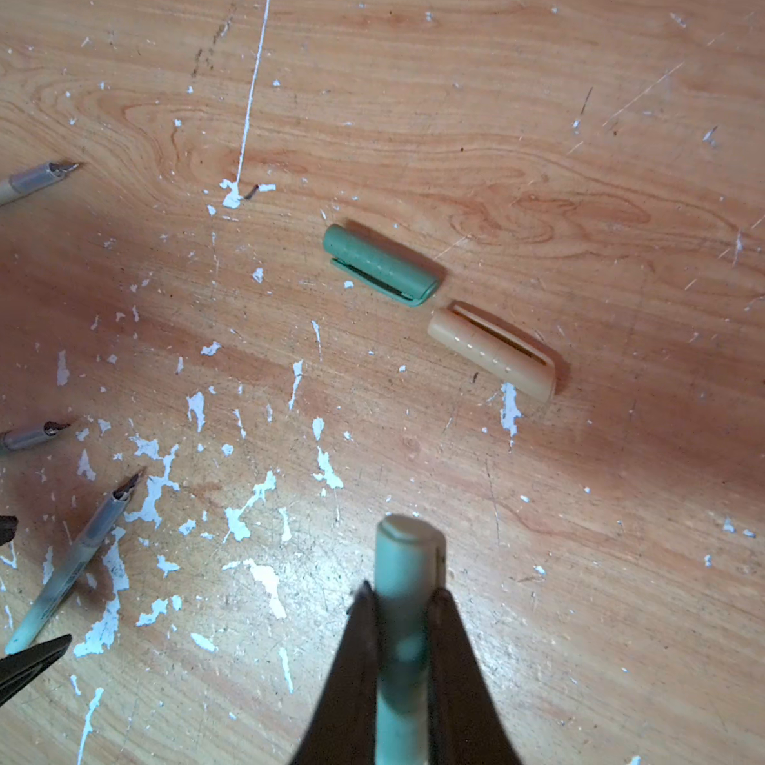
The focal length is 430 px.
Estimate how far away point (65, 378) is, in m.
0.254
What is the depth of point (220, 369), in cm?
22.7
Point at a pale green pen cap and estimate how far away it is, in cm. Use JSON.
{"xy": [406, 547], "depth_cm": 8.4}
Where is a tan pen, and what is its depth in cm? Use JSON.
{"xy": [0, 192], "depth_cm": 26.7}
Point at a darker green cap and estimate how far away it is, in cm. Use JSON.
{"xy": [377, 263], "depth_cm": 19.7}
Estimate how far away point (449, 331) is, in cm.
18.6
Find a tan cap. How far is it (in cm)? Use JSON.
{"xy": [493, 353], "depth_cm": 18.1}
